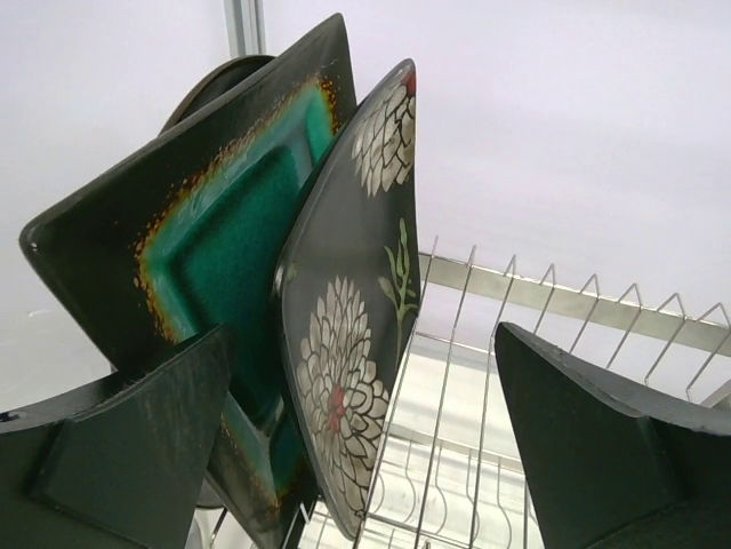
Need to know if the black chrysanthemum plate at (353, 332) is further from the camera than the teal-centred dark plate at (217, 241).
Yes

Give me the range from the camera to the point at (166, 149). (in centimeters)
12.0

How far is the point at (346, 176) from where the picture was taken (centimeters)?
17.9

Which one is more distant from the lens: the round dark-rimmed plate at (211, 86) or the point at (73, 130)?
point at (73, 130)

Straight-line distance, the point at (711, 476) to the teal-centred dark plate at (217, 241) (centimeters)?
15.5

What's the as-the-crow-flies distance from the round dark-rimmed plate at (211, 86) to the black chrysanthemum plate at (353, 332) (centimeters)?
12.9

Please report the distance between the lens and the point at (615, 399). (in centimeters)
8.3

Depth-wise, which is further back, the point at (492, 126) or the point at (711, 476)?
point at (492, 126)

